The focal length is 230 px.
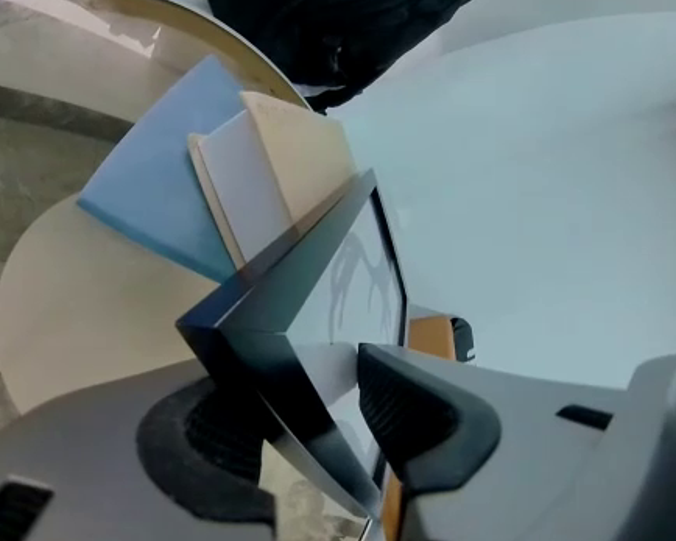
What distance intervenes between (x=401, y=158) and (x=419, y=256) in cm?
79.9

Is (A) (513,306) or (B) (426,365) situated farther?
(A) (513,306)

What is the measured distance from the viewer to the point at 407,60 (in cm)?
39.3

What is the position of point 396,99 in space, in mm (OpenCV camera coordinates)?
(159, -431, 502)

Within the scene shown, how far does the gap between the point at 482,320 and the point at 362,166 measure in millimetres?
1251

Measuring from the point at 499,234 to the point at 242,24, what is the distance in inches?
62.81

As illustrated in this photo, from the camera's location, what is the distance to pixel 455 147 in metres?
0.89

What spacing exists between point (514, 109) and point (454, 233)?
0.89m

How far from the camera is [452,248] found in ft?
4.81

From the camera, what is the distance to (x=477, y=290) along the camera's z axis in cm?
143.6

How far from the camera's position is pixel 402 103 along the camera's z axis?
52.5cm

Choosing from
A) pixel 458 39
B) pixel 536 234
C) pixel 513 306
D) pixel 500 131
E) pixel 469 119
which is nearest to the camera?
pixel 458 39

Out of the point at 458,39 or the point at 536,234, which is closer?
the point at 458,39

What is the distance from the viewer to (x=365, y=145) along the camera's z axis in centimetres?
74.3

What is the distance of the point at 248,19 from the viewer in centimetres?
20.3

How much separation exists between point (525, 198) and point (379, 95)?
50.34 inches

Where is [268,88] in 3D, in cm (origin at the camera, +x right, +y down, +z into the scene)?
(-9.2, -24.6, 25.3)

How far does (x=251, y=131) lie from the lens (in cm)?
10.0

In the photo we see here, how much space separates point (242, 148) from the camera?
104mm

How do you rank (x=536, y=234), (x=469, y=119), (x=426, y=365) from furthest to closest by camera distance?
(x=536, y=234)
(x=469, y=119)
(x=426, y=365)

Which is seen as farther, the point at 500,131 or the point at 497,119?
the point at 500,131

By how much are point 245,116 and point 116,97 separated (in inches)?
4.95

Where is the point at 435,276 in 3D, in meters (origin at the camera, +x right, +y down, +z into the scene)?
(0.648, 0.052, 1.544)
